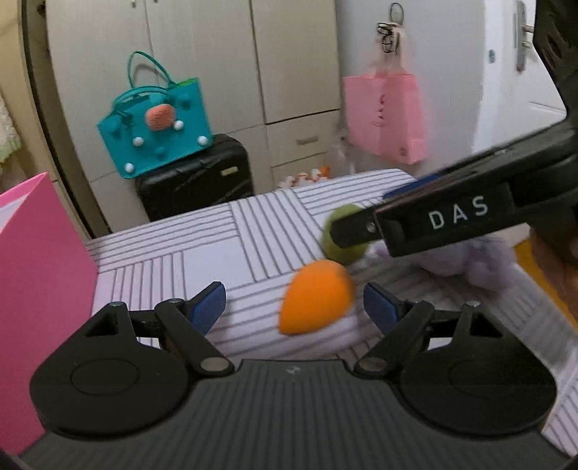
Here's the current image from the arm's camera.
lens-to-spot at pixel (469, 196) distance: 2.7 inches
estimated depth of the spot at pixel (434, 165): 26.8 inches
depth diff the spot at pixel (440, 55) - the spot at pixel (274, 276): 12.3 inches
the spot at pixel (440, 68) camera range: 20.8 inches
the spot at pixel (326, 73) depth beyond the spot at pixel (299, 211): 26.3 inches
